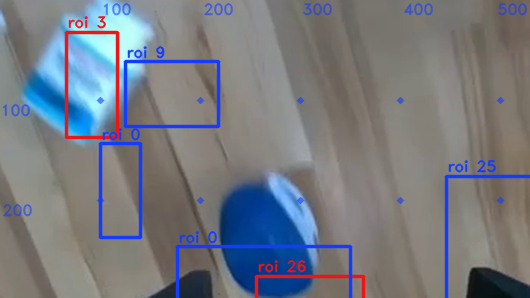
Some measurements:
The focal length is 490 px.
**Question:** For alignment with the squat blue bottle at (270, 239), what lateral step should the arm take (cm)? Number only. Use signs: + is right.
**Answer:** -2.7

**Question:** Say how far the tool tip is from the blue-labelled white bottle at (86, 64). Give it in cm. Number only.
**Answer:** 25.5

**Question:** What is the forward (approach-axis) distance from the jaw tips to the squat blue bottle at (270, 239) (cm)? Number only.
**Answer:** 13.5

